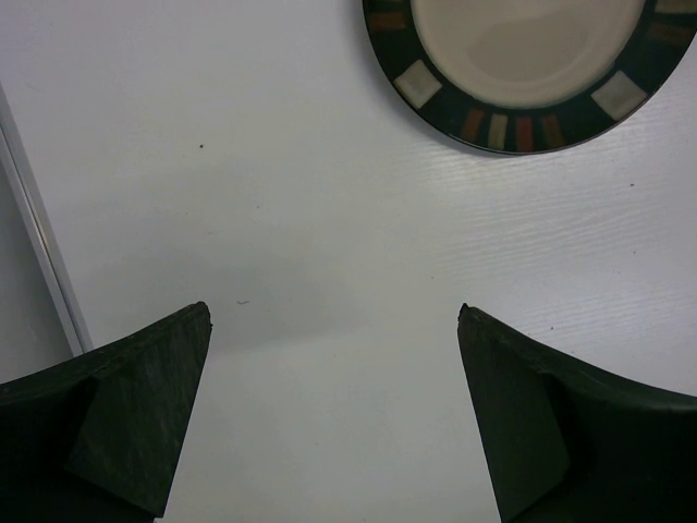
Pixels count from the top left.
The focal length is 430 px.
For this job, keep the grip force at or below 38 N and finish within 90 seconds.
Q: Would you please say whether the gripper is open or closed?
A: The gripper is open, with a wide gap between its two fingers.
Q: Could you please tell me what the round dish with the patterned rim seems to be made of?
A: It seems to be made of glazed ceramic.
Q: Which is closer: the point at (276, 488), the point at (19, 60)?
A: The point at (19, 60)
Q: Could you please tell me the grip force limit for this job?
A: 38 N
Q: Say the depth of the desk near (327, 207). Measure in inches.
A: Approx. 13.1 in
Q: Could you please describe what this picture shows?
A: The picture looks down at a white surface with a few dark specks, part of a plate with a dark green patterned rim at the top right, and two dark gripper fingers at the bottom.
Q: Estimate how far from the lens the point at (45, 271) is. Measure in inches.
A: Approx. 13.9 in
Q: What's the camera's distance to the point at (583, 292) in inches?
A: Approx. 13.4 in
